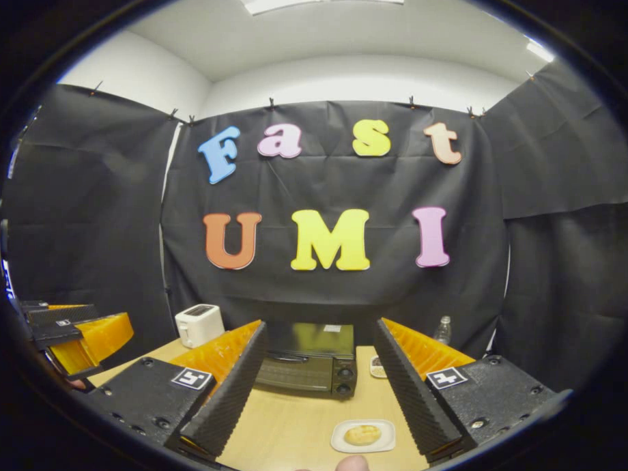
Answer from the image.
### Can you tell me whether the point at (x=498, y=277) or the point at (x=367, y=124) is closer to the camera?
the point at (x=498, y=277)

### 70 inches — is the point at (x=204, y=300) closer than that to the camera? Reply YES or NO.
YES

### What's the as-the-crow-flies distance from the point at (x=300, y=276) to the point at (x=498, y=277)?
39 inches

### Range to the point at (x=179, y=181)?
36 inches

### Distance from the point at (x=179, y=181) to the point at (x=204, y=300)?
26 inches

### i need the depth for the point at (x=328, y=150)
39 inches

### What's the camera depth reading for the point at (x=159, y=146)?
32 inches

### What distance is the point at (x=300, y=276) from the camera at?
36 inches

